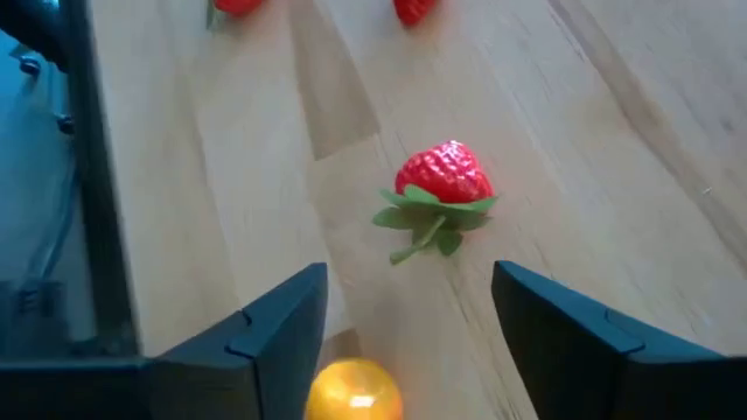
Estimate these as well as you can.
- Tell me: right or left, which direction moves the gripper toward the fruit at 354,392?
- Left
- To move away from the red strawberry at 444,184, should the gripper go up or down in the image?
- Down
- Picture-wise, does getting the fruit at 354,392 to the red strawberry at 444,184 require moving it down or up?
- Up
